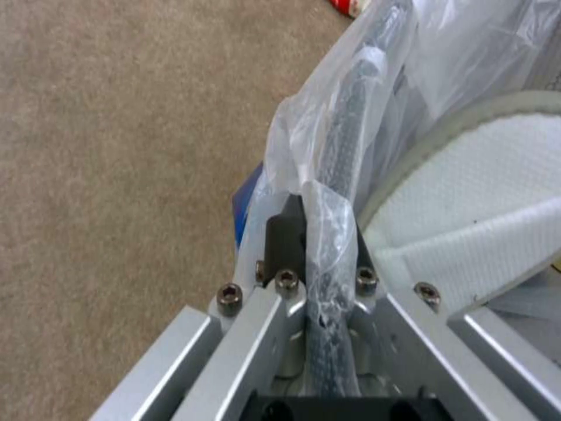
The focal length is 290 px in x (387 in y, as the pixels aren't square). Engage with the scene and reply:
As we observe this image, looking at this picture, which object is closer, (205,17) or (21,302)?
(21,302)

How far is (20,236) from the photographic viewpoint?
297mm

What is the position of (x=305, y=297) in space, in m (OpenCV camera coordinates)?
(0.009, 0.022, 0.096)

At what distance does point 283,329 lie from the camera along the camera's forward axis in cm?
8.9

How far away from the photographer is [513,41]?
6.42 inches

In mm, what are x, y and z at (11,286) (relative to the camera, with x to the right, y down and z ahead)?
(-275, 57, 286)

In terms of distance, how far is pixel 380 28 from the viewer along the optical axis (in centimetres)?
11.9

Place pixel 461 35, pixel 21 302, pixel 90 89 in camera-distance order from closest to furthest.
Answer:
pixel 461 35, pixel 21 302, pixel 90 89

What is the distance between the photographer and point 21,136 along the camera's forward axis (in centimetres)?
31.9

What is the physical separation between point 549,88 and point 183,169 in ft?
1.14

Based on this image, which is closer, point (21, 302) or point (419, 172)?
point (419, 172)

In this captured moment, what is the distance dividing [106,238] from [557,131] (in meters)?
0.40

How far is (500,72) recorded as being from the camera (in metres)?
0.17

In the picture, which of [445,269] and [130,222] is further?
[130,222]

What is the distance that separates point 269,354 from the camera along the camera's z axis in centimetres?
8.1

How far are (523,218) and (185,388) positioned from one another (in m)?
0.20

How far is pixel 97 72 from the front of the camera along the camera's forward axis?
0.36 meters

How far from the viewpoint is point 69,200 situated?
12.52 inches

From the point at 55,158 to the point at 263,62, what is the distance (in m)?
0.29

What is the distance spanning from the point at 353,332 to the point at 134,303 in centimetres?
29.0

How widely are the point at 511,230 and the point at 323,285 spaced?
0.492 ft

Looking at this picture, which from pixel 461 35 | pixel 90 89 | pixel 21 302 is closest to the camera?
pixel 461 35

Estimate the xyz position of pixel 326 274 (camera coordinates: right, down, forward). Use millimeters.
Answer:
(16, 16, 96)
